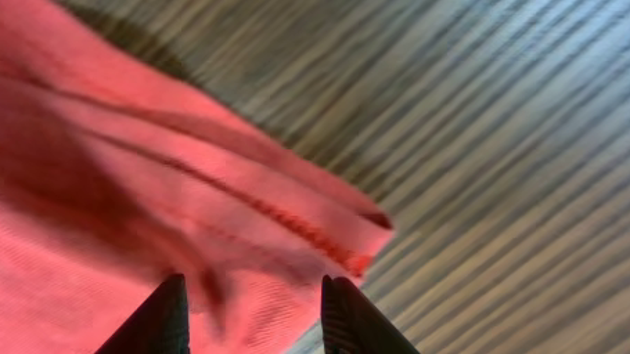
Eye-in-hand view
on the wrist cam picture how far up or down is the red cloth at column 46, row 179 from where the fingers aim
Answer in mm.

21mm up.

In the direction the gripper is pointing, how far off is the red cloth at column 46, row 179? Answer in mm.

12mm.

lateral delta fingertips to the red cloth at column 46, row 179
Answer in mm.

47mm left.

